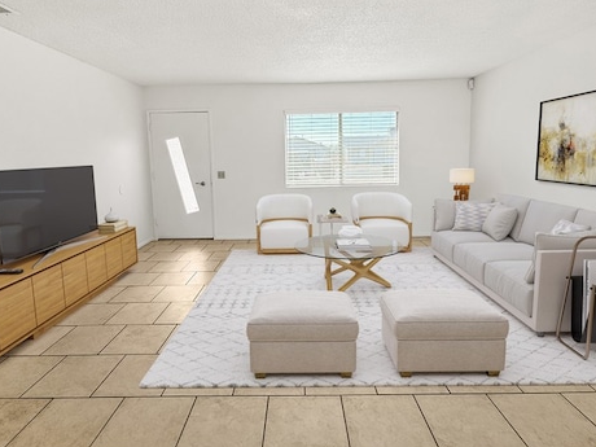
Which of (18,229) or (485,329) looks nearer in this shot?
(485,329)

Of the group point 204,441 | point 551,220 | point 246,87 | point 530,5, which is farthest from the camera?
point 246,87

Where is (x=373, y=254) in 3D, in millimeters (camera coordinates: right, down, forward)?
(758, 298, 3942)

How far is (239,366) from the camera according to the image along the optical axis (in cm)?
282

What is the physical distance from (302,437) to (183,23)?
3285mm

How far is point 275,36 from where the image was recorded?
12.2ft

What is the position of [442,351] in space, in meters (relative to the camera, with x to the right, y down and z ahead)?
(0.94, 0.82, 2.61)

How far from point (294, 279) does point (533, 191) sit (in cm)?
313

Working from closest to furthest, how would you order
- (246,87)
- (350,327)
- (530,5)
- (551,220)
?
(350,327) < (530,5) < (551,220) < (246,87)

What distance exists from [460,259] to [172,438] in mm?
3434

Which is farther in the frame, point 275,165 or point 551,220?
point 275,165

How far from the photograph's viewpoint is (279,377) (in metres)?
2.68

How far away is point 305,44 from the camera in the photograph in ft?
13.2

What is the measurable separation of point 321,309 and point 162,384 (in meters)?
1.14

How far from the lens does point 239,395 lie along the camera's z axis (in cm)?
250

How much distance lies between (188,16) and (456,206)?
156 inches

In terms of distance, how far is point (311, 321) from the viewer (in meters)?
2.56

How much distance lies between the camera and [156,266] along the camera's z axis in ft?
17.4

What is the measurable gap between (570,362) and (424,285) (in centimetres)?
167

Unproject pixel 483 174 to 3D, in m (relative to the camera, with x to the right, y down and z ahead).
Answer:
(2.91, -0.79, 6.08)

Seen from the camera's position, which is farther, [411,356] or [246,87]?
[246,87]

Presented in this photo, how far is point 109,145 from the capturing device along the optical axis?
5266 mm

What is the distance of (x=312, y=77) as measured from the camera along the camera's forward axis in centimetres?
580
